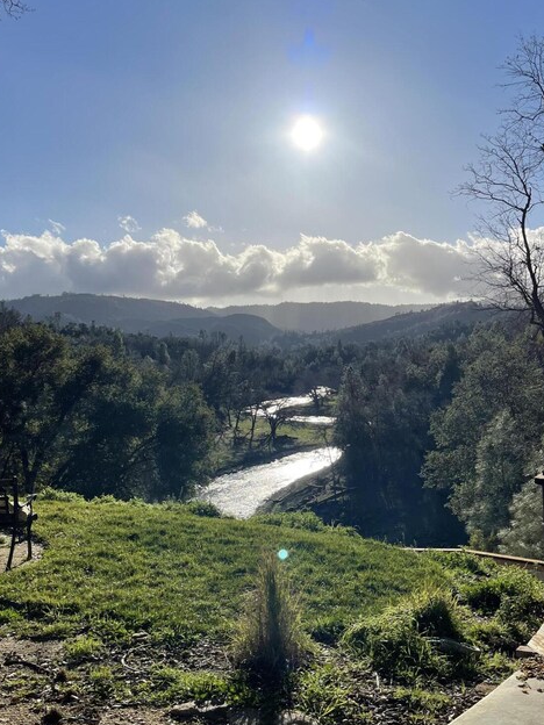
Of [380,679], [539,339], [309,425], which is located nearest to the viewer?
[380,679]

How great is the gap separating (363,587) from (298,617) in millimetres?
2127

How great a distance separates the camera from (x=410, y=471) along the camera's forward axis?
4293 centimetres

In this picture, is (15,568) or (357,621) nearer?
(357,621)

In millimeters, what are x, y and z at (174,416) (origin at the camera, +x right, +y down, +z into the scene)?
(-5436, 3016, 33494)

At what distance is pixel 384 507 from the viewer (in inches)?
1632

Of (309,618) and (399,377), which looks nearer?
(309,618)

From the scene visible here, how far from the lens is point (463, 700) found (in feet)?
11.2

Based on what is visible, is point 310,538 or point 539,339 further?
point 539,339

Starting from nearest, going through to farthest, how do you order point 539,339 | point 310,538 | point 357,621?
1. point 357,621
2. point 310,538
3. point 539,339

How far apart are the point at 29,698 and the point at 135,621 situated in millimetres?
1300

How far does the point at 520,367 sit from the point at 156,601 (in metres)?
19.7

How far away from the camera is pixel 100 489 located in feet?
94.5

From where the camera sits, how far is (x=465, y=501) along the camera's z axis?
24791mm

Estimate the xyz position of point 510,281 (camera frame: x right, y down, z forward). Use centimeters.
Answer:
(598, -203, 1432)

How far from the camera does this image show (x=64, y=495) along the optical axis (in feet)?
40.6

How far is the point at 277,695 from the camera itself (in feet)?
11.5

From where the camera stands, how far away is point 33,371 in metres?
26.4

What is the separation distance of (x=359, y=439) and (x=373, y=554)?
37.8 m

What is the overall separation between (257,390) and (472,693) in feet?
201

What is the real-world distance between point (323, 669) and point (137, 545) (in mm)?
4444

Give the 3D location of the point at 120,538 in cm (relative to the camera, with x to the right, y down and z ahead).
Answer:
(-203, 236, 809)

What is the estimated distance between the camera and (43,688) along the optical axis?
380 cm
